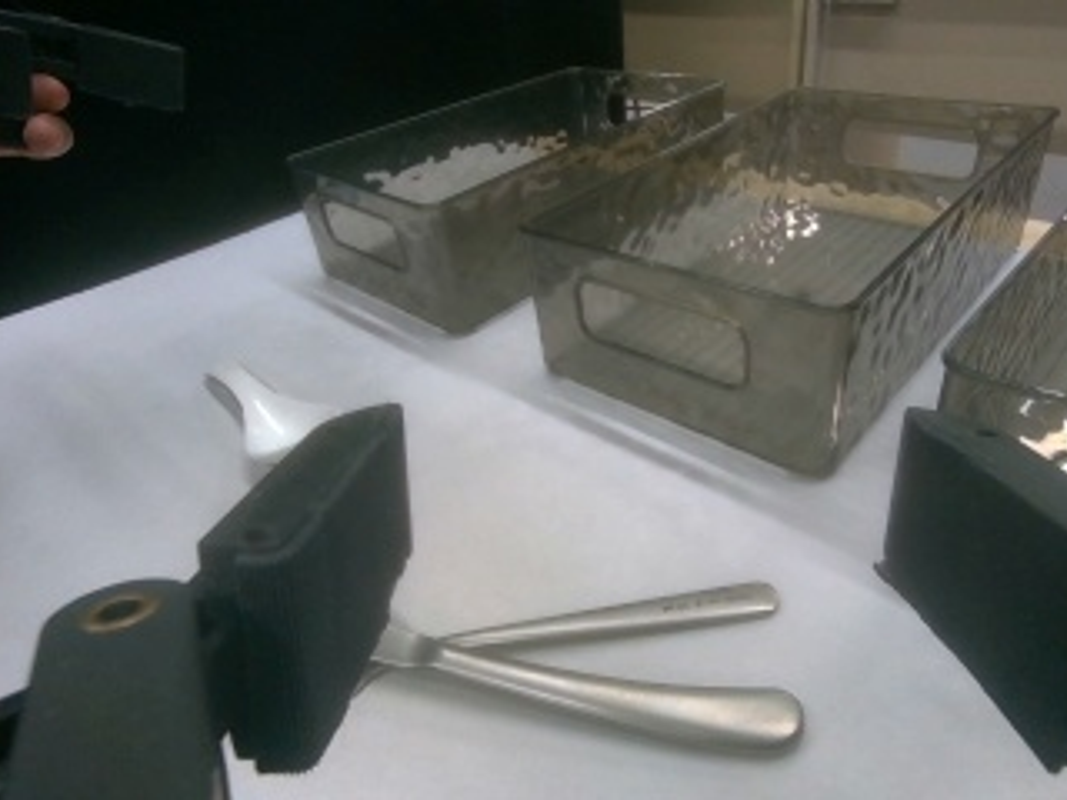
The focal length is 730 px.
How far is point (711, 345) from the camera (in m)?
0.290
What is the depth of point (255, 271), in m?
0.496
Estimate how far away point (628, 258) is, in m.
0.282
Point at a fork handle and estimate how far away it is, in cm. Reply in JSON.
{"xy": [728, 718], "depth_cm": 20.2}
